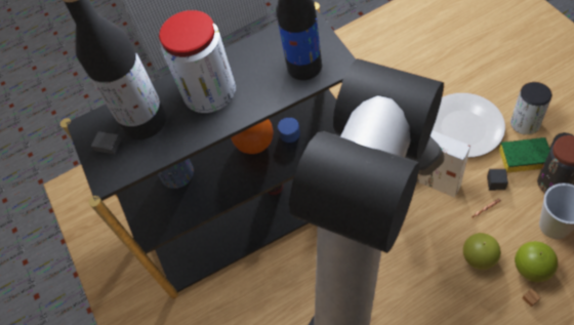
Question: Is the camera closer to the bottle at (297, 21) than to the plate at (470, 122)?
[A] Yes
[B] No
Answer: [A] Yes

Question: Is the camera closer to the spot at (366, 288) than to the cylinder at (288, 129)?
[A] No
[B] Yes
Answer: [B] Yes

Question: Is the camera closer to the spot at (289, 133) than to the spot at (384, 106)?
[A] Yes
[B] No
Answer: [B] No

Question: Is the camera closer to the spot at (543, 275) than to the spot at (15, 303)?
[A] No
[B] Yes
Answer: [B] Yes

Question: how far is it the cylinder at (288, 129) to the bottle at (297, 21)
[A] 46 mm
[B] 89 mm
[C] 330 mm
[D] 172 mm
Answer: [C] 330 mm

